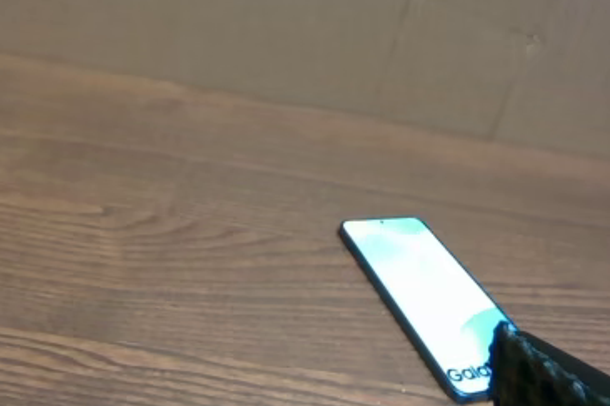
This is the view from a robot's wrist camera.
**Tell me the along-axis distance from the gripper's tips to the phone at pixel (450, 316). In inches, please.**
7.8

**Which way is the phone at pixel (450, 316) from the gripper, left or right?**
right

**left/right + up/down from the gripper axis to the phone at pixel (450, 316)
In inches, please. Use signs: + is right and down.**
[5.5, 6.7]

